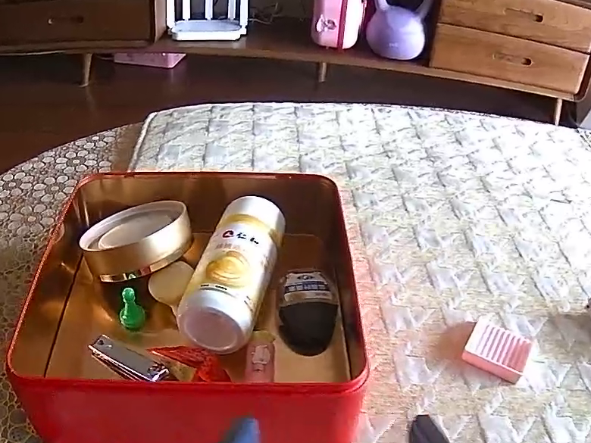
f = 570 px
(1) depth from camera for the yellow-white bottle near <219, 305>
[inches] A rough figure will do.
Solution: About 12 in
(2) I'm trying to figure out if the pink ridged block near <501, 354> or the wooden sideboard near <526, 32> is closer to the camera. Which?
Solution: The pink ridged block
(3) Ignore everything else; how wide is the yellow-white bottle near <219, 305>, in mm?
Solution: About 42 mm
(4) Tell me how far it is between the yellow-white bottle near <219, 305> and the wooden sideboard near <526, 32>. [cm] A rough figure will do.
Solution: About 154 cm
